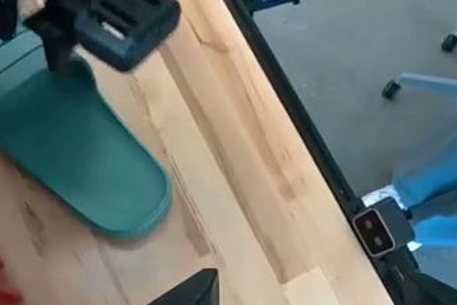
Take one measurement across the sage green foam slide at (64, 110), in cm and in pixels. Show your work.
Physical size ≈ 9.7 cm
Endpoints: (19, 164), (92, 78)
Apparent size = sqrt((92 - 19)^2 + (164 - 78)^2) = 113 px
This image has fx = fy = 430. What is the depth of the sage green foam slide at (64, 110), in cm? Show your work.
Depth = focal length * physical size / apparent size = 430 * 9.7 / 113 = 36.9 cm
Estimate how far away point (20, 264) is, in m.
0.344
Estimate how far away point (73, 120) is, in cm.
36.7
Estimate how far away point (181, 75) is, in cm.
43.1
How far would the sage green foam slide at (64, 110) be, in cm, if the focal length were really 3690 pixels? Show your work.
Depth = focal length * physical size / apparent size = 3690 * 9.7 / 113 = 316.8 cm
